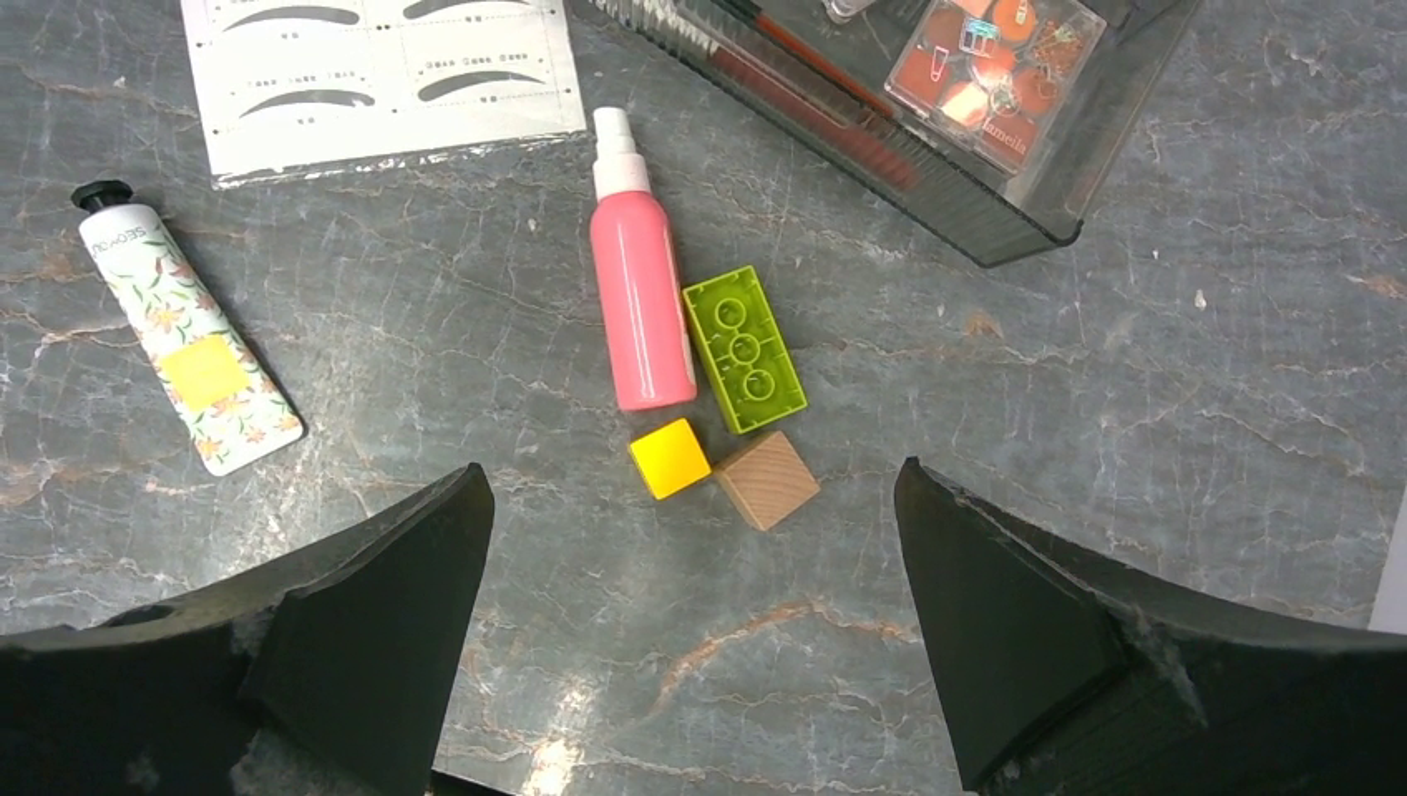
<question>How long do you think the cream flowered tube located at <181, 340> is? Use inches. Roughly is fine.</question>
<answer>Approx. 5 inches</answer>
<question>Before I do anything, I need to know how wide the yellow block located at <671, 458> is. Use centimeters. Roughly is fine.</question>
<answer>Approx. 3 centimeters</answer>
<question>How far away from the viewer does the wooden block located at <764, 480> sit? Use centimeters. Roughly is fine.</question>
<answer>Approx. 29 centimeters</answer>
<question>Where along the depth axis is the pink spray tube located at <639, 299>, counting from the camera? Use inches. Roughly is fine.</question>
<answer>Approx. 11 inches</answer>
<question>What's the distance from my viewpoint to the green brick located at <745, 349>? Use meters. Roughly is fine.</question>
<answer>Approx. 0.31 meters</answer>
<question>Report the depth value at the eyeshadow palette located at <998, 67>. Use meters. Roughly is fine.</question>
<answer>Approx. 0.28 meters</answer>
